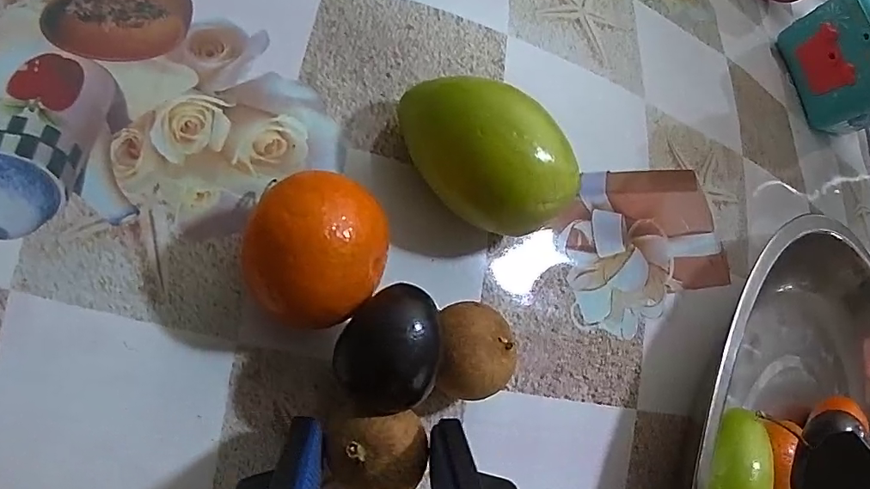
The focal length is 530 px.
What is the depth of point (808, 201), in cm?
21.6
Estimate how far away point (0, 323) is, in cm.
11.8
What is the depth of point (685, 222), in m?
0.18
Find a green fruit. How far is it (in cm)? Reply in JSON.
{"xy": [497, 159], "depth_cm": 12.6}
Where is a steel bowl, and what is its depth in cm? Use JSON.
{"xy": [812, 330], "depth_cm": 20.1}
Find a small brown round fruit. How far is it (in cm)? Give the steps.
Position in the image: (478, 364)
Endpoints: (475, 400), (478, 302)
Size in pixels = sqrt((478 - 475)**2 + (400 - 302)**2) = 98 px
Real size ~ 2.5 cm
Distance = focal length * real size / size in pixels = 530 * 2.5 / 98 = 13.5 cm
